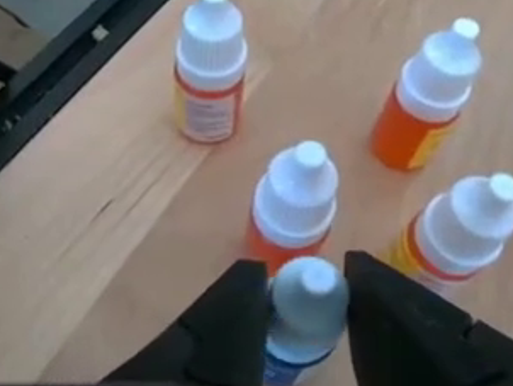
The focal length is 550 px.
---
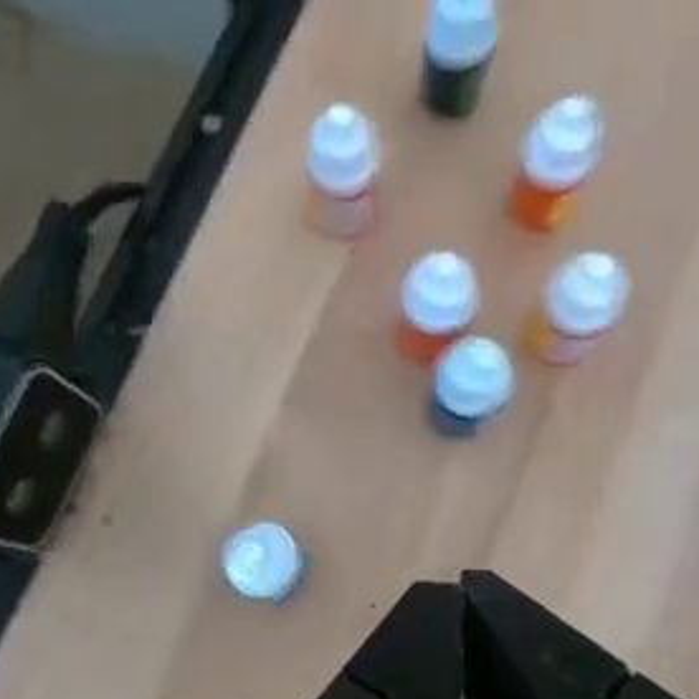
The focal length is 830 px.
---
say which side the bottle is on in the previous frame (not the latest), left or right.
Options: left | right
right

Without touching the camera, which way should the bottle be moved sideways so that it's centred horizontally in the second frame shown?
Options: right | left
left

